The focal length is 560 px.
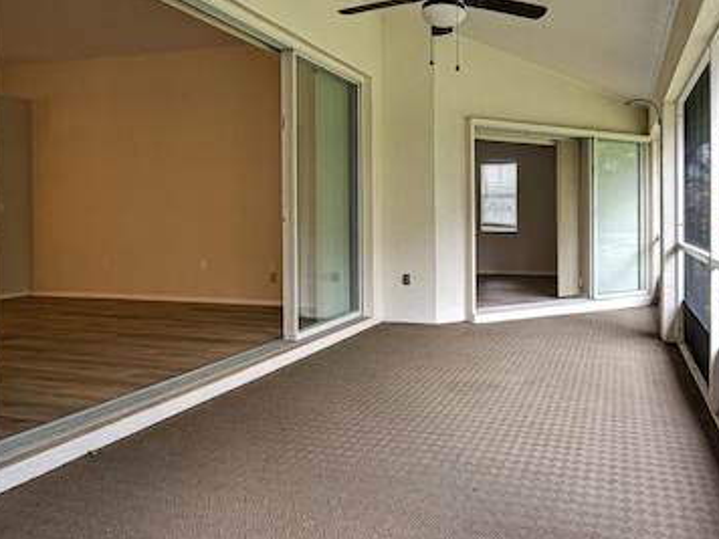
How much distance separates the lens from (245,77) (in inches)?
251

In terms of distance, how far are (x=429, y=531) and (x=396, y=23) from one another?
478cm

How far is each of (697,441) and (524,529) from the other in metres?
1.15

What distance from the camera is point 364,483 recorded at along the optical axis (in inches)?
87.2

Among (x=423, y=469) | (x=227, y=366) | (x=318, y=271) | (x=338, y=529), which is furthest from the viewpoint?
(x=318, y=271)

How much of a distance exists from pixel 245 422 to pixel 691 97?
12.1 ft

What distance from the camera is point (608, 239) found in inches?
235

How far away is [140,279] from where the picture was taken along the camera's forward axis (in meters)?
7.03

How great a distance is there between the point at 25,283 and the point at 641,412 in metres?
7.16

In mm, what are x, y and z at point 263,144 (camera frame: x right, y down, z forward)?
(-1012, -1397, 6339)

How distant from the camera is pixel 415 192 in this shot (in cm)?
540

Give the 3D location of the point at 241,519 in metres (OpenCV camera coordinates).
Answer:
(-0.37, 0.83, 2.01)

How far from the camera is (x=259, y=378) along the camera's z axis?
12.4ft

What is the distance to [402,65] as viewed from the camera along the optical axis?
211 inches

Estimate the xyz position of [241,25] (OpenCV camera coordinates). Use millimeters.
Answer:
(-722, -1552, 3604)

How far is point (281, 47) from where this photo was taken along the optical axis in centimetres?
408

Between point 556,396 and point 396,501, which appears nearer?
point 396,501

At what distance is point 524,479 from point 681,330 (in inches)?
114

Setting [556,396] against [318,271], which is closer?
[556,396]

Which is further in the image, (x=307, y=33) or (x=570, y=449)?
(x=307, y=33)

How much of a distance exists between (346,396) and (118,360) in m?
1.76

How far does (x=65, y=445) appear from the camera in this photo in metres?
2.60

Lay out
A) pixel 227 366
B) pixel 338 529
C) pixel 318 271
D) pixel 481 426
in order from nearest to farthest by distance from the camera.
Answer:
pixel 338 529, pixel 481 426, pixel 227 366, pixel 318 271
